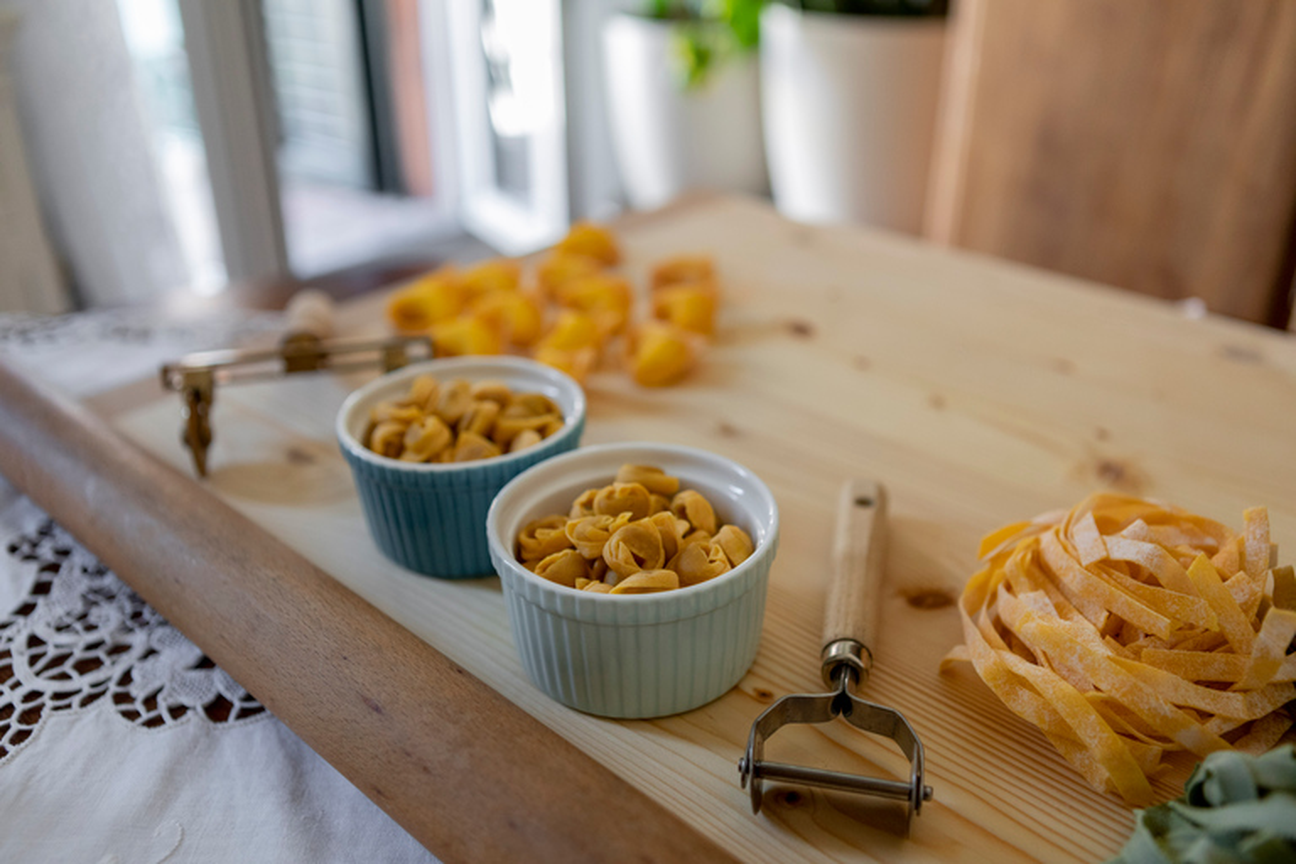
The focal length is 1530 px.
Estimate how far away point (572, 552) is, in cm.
50.8
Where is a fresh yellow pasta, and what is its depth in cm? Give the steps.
Pixel: (1134, 633)
Edge pixels: (959, 603), (1293, 667)
Apparent size = sqrt((1293 - 959)^2 + (667 - 603)^2) = 340 px
Actual size ≈ 11.1 cm
Distance = focal length * actual size / apparent size = 1530 * 11.1 / 340 = 50.0 cm
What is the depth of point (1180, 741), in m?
0.485
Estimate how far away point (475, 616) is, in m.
0.572
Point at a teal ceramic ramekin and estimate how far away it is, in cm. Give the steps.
Pixel: (635, 626)
Edge pixels: (500, 579), (763, 606)
Apparent size = sqrt((763 - 500)^2 + (606 - 579)^2) = 264 px
Actual size ≈ 8.8 cm
Distance = focal length * actual size / apparent size = 1530 * 8.8 / 264 = 51.0 cm
